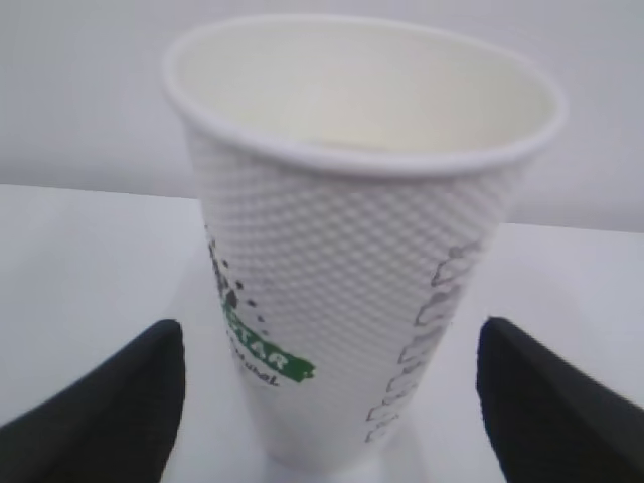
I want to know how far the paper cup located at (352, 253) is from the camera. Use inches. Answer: It's about 3.3 inches away.
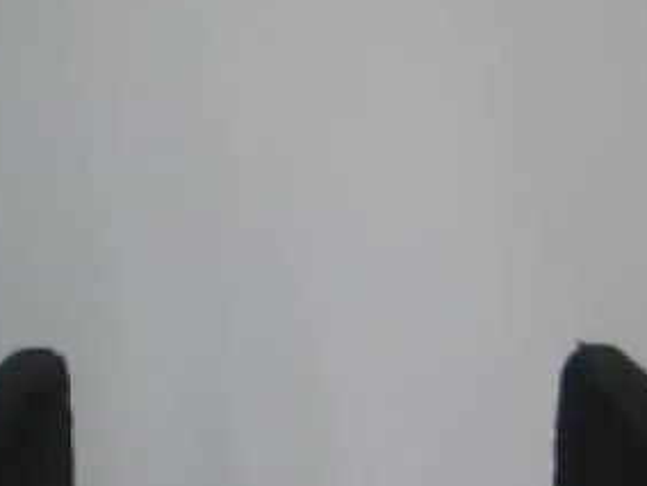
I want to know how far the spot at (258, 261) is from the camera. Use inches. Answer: It's about 16.0 inches away.
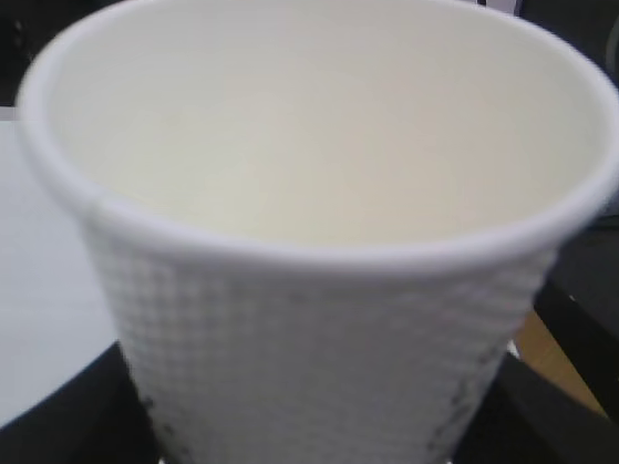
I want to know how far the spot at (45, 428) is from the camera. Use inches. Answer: It's about 3.0 inches away.
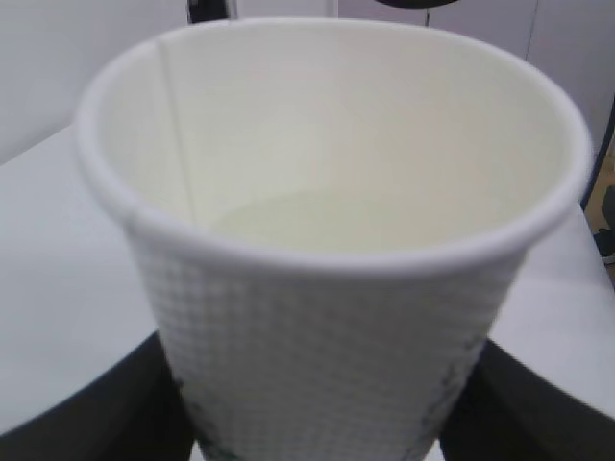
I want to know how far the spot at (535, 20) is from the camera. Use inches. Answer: It's about 46.7 inches away.
